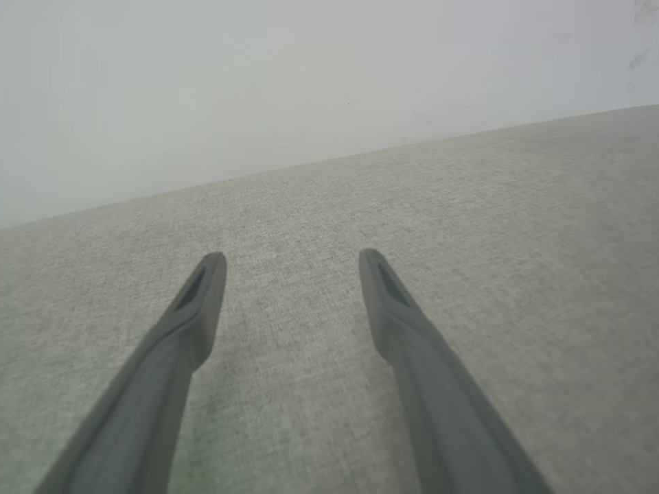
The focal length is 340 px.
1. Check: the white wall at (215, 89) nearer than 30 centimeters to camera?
no
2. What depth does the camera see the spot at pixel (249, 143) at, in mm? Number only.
433
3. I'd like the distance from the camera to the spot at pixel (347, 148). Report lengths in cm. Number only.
48.3
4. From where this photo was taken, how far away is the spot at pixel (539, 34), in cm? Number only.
49.6
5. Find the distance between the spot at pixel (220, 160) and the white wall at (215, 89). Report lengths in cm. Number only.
8.7
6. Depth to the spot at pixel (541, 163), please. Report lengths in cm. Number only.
24.4
